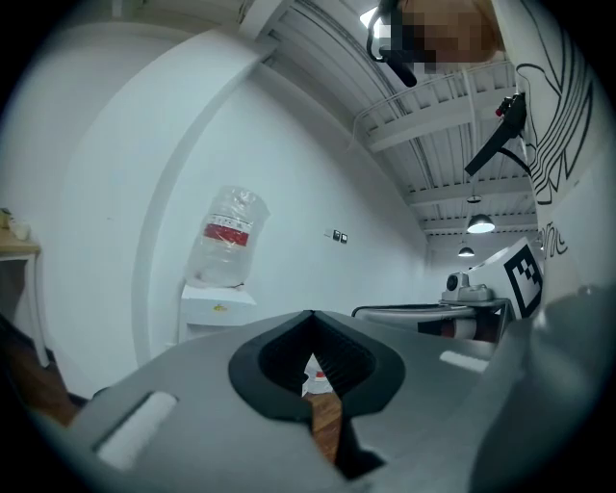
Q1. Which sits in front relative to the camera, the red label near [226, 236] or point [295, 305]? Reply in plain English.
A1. Between the red label near [226, 236] and point [295, 305], the one more in the foreground is the red label near [226, 236].

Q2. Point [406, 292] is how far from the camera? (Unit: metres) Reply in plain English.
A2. Seen from the camera, point [406, 292] lies at a depth of 2.68 m.

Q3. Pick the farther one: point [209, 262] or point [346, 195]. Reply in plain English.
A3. Comparing how far point [209, 262] and point [346, 195] are from the camera, the farther is point [346, 195].

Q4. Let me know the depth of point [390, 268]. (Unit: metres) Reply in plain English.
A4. The camera sees point [390, 268] at a depth of 2.09 m.

